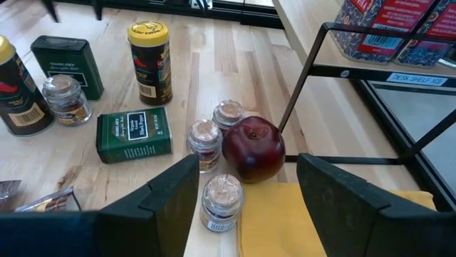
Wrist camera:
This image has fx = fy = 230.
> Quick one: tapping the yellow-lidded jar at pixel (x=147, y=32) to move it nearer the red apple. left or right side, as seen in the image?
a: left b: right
a
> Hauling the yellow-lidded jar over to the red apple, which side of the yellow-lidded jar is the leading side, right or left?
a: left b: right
b
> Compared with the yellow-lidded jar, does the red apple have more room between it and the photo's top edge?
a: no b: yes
b
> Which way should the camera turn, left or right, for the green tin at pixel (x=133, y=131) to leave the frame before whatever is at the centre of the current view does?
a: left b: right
b
